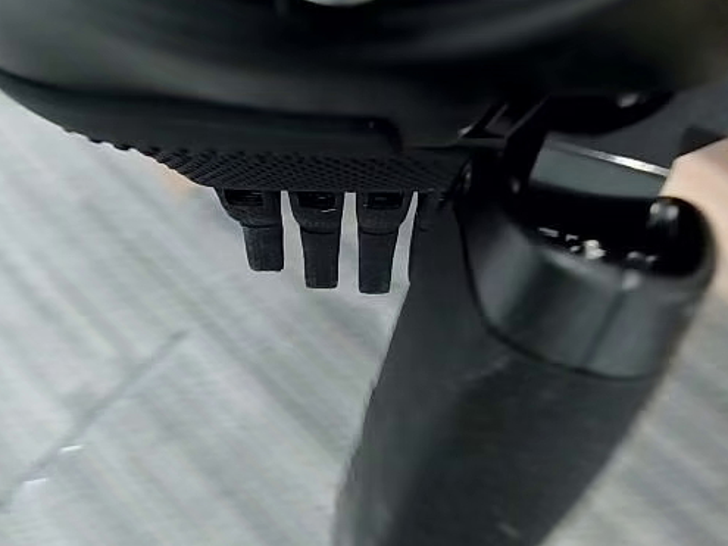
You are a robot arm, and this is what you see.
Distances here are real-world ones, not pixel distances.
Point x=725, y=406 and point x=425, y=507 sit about 62 centimeters from each other.
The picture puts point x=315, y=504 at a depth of 52 centimeters.
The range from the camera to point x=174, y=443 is 54 centimeters.
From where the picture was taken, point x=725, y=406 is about 53 centimeters away.
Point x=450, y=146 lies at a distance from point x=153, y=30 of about 4 centimeters.
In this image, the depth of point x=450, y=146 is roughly 6 centimeters.
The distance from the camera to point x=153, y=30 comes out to 5 centimeters.
